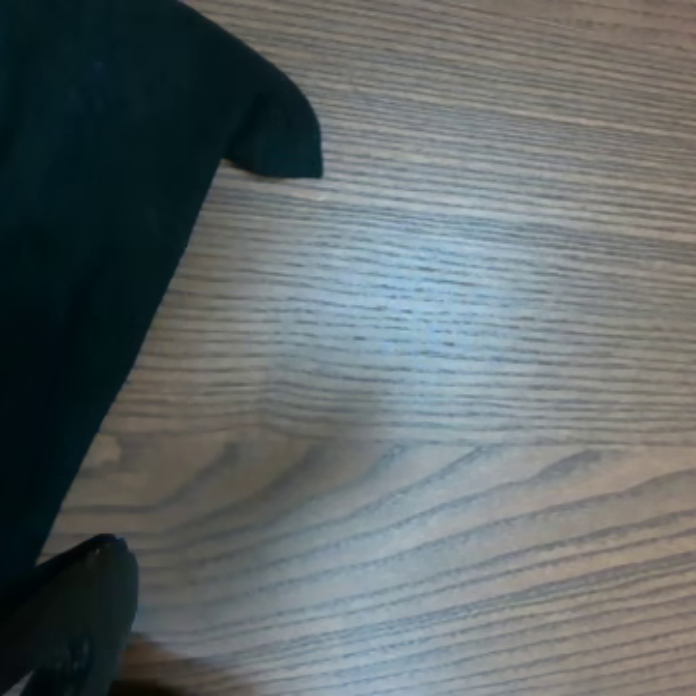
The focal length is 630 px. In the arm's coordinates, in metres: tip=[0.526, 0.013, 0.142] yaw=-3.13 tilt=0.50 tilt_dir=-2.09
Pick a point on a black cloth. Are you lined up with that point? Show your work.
Black cloth: at (33, 122)
Where the gripper would land: (330, 426)
Error right in the image ~ -0.094 m
Error up in the image ~ 0.100 m
Image right, in the arm's axes = (cos(yaw), sin(yaw)) = (cos(-3.13), sin(-3.13)) = (-1.000, -0.012)
Image up, in the arm's axes = (-sin(yaw), cos(yaw)) = (0.012, -1.000)
Move = error right * image right + error up * image up = -0.094 * (-1.000, -0.012) + 0.100 * (0.012, -1.000) = (0.095, -0.099) m
Target = tip + move = (0.526, 0.013) + (0.095, -0.099) = (0.621, -0.086) m
Length of the move = sqrt(0.095**2 + (-0.099)**2) = 0.137 m
Lined up (within 0.02 m)? 0.137 >= 0.02, so no
